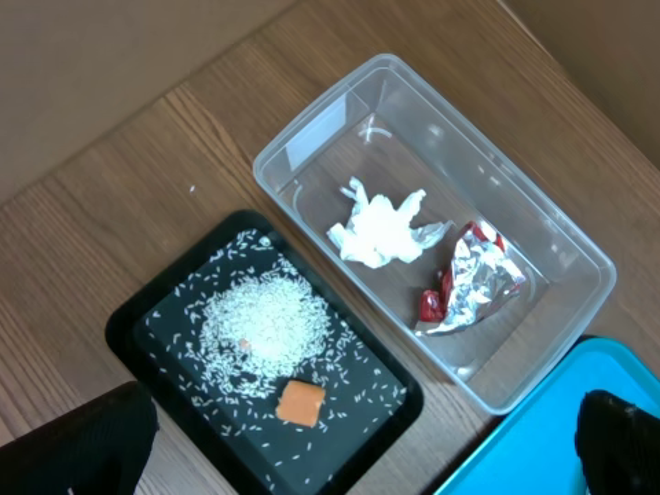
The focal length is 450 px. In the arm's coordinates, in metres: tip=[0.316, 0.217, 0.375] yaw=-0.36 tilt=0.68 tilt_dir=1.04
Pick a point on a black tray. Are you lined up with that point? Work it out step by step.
Black tray: at (352, 439)
Where the gripper would land if lowered straight down: (315, 355)
Error right in the image ≈ 0.040 m
Error up in the image ≈ -0.082 m
Image right, in the arm's axes = (cos(yaw), sin(yaw)) = (cos(-0.36), sin(-0.36)) = (0.936, -0.352)
Image up, in the arm's axes = (-sin(yaw), cos(yaw)) = (0.352, 0.936)
Move = error right × image right + error up × image up = 0.040 × (0.936, -0.352) + (-0.082) × (0.352, 0.936) = (0.009, -0.091) m
Target = tip + move = (0.316, 0.217) + (0.009, -0.091) = (0.325, 0.126) m
Length of the move = √(0.009² + (-0.091)²) = 0.091 m
Lined up (within 0.02 m)? 0.091 ≥ 0.02, so no
